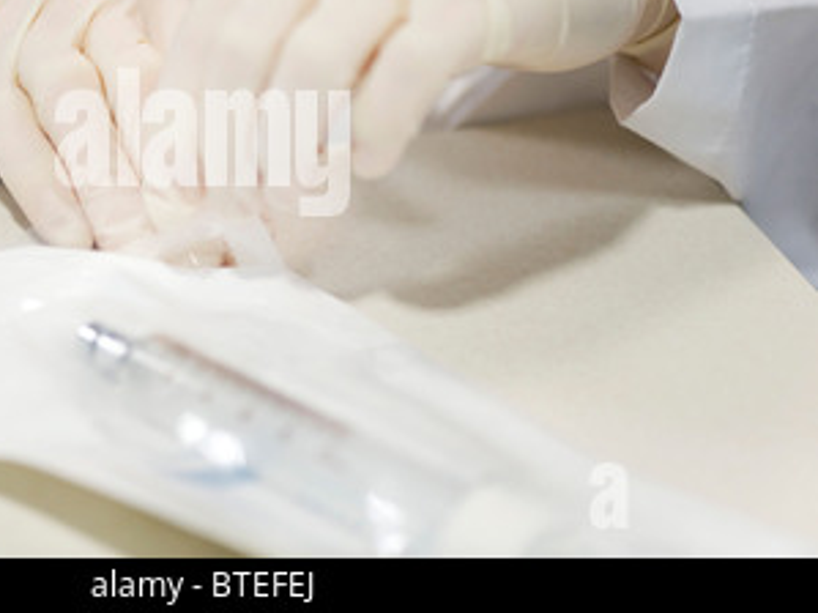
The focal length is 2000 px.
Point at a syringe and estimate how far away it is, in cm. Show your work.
Location: (277, 441)
Edge pixels: (77, 332), (439, 524)
Apparent span = √((439 − 77)² + (524 − 332)²) = 410 px
Real span ≈ 7.8 cm
Depth = focal length × real span ÷ apparent span = 2000 × 7.8 ÷ 410 = 38.0 cm
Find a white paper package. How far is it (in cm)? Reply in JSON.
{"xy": [244, 414], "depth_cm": 38.8}
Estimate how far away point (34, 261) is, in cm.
44.1
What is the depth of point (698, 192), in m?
0.503
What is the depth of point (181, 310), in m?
0.423
